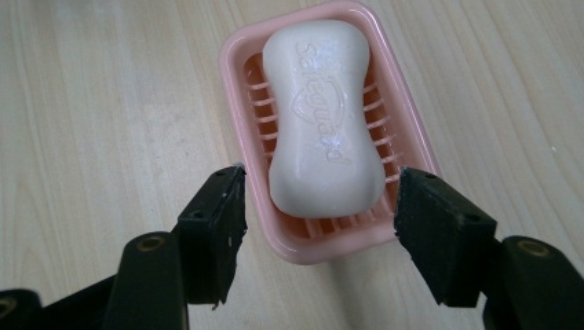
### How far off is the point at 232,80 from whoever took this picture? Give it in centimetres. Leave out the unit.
14.9

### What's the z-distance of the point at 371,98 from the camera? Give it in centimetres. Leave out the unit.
16.0

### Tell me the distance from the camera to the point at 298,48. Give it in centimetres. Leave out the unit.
13.4

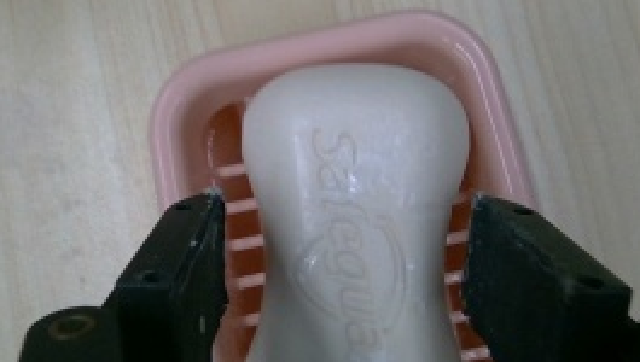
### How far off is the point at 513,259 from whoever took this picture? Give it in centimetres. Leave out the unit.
8.2

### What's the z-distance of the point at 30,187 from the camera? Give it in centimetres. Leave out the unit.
15.6

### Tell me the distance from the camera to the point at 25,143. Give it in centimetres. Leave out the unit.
15.8

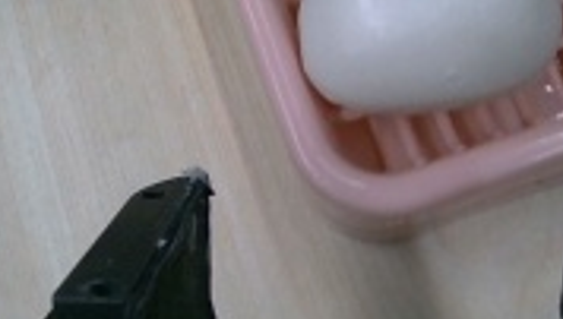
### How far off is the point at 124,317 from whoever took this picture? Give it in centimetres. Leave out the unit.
6.8

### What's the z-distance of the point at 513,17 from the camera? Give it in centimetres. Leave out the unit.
12.2

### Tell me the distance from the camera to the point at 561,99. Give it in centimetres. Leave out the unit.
15.4

